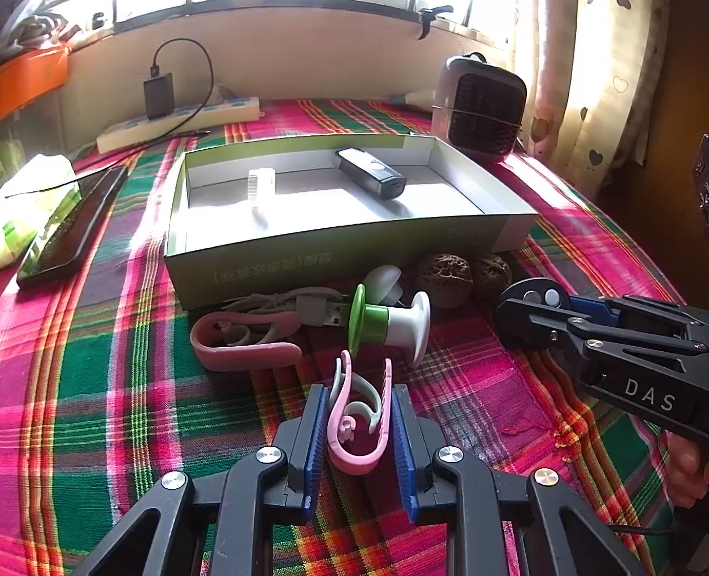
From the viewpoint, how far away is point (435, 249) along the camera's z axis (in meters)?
0.19

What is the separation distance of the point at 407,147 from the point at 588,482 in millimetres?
310

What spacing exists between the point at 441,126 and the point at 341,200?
0.659ft

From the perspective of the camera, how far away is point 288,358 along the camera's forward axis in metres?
0.13

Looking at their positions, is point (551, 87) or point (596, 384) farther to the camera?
point (551, 87)

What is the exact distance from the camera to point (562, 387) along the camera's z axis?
0.14m

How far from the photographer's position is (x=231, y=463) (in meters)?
0.10

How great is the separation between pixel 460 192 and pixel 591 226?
0.640 feet

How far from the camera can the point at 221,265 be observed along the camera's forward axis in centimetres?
13.7

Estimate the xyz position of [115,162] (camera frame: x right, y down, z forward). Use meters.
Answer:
(-0.300, -0.166, 0.293)

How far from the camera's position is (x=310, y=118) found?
0.42 m

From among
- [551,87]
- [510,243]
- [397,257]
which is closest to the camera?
[397,257]

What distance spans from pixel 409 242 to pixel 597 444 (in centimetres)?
15.9

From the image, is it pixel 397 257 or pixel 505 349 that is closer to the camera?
pixel 505 349

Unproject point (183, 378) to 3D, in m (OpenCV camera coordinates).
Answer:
(-0.078, 0.040, 0.125)

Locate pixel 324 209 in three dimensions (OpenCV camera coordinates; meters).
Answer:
(-0.022, -0.059, 0.228)

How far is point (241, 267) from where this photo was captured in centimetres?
14.3

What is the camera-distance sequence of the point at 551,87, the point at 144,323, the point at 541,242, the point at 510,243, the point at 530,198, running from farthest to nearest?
the point at 551,87, the point at 530,198, the point at 541,242, the point at 510,243, the point at 144,323

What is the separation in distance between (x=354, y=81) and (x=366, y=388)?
1.995ft

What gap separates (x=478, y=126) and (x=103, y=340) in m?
0.41

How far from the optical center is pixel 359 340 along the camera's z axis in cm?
12.9

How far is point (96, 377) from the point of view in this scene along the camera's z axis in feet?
0.38
